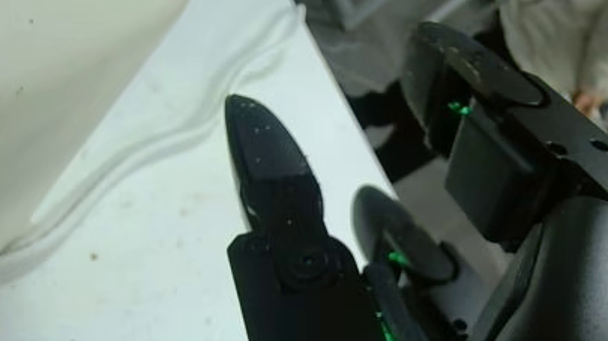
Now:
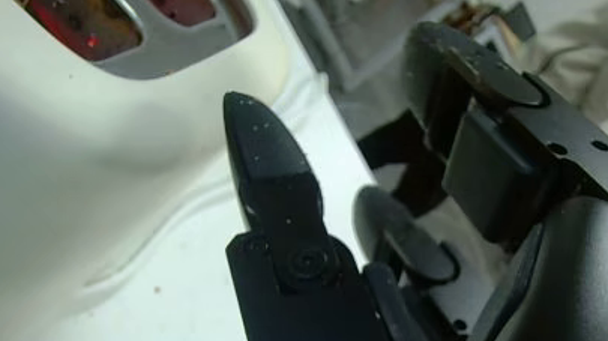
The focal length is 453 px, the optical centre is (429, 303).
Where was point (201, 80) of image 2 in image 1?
out of view
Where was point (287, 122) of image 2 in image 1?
[256, 62]
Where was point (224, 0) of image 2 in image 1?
out of view
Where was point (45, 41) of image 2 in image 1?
out of view
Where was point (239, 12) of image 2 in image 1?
out of view
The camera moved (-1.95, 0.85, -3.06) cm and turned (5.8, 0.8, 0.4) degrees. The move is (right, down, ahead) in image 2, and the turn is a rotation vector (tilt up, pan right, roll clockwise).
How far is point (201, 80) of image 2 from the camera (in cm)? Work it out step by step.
In image 1: out of view, so can't triangulate
Estimated depth ~ 11.7 cm
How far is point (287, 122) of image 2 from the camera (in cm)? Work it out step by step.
In image 1: (256, 62)
Lens distortion: small
Without the rotation = (256, 62) rotated by (-5.8, -0.8, -0.4) degrees = (255, 118)
Disparity in x = 255 - 287 = -32 px
Pixels from centre = 255 - 429 = -174 px
Depth = (focal length * move right - pixels from centre * move ahead) / disparity = (453 * (-1.95) - (-174) * (-3.06)) / (-32) = (-883.35 - 532.44) / (-32) = -1415.79 / (-32) = 44.2 cm
